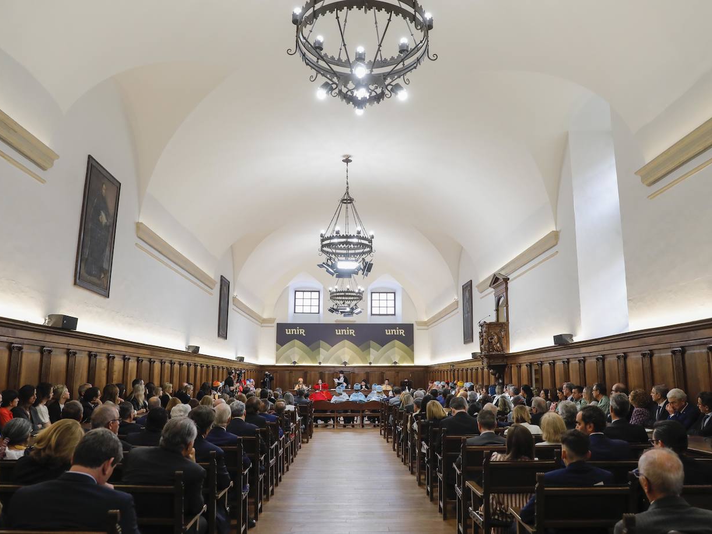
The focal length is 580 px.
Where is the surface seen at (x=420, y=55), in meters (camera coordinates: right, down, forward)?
(0.66, -2.14, 5.88)

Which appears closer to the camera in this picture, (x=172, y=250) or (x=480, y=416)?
(x=480, y=416)

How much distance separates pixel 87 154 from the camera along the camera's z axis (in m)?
9.32

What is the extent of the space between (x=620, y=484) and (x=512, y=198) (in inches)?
390

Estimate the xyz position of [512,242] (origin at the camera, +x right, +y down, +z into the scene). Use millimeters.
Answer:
(3954, -610, 14601)

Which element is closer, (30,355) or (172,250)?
(30,355)

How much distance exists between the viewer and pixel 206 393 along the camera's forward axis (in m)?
12.6

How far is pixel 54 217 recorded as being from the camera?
330 inches

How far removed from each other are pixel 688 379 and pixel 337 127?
8784 millimetres

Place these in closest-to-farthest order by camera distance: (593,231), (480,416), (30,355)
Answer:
(480,416) → (30,355) → (593,231)

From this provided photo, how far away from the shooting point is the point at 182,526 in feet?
10.9

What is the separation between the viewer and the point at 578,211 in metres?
10.7

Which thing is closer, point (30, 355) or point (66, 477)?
point (66, 477)

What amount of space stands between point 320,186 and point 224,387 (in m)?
6.36

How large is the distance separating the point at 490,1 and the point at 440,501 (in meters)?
6.48

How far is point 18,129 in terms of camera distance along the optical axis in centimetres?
703

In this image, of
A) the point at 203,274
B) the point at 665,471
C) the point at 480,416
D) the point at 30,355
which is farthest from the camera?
the point at 203,274

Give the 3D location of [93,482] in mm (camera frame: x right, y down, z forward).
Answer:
(-1177, 970, 2636)

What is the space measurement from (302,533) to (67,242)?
5780mm

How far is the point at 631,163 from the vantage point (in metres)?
8.49

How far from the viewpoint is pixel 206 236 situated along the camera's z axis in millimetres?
16126

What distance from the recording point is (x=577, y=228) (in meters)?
10.8

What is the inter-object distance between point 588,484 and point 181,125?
9.66m
